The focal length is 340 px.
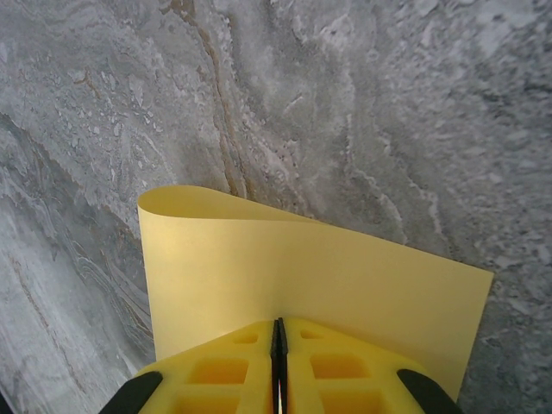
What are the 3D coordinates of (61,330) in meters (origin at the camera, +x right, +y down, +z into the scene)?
(-0.140, 0.080, 0.216)

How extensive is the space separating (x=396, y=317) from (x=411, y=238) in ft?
0.061

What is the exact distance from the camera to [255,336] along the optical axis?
7.9 centimetres

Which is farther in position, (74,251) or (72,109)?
(74,251)

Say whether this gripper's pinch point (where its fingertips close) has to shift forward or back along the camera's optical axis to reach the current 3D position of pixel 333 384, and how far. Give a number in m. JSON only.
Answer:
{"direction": "back", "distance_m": 0.035}

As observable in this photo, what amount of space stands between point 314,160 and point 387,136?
0.018 m

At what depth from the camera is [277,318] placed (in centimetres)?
9.2

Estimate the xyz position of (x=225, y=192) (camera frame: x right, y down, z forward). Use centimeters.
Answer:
(-1.5, -0.4, 9.9)

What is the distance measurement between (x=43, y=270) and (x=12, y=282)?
0.271 feet

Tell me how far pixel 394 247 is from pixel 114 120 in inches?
4.39

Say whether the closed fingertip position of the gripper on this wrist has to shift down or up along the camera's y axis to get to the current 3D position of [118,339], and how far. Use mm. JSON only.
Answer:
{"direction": "down", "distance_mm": 30}

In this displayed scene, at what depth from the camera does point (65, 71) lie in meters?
0.143

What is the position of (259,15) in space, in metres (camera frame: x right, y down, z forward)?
(-0.004, -0.046, 0.080)

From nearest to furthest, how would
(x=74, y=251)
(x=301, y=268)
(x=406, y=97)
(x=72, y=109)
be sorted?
(x=406, y=97) → (x=301, y=268) → (x=72, y=109) → (x=74, y=251)

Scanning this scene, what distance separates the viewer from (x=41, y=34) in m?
0.149

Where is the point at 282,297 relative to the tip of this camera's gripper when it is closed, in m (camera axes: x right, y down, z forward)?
(0.000, -0.011, -0.003)

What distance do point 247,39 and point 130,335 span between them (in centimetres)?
13.9

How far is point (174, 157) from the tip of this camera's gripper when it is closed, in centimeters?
6.4

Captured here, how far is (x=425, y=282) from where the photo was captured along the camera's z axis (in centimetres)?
6.8

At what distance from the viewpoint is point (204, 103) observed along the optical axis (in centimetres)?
9.6

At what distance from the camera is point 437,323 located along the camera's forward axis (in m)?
0.068

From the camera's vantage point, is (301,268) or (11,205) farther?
(11,205)

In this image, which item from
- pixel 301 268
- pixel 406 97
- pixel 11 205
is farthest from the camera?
pixel 11 205

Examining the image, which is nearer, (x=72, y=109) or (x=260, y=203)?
(x=260, y=203)

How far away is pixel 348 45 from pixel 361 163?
2.4 cm

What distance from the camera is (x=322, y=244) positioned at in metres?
0.081

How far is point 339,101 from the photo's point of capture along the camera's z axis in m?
0.072
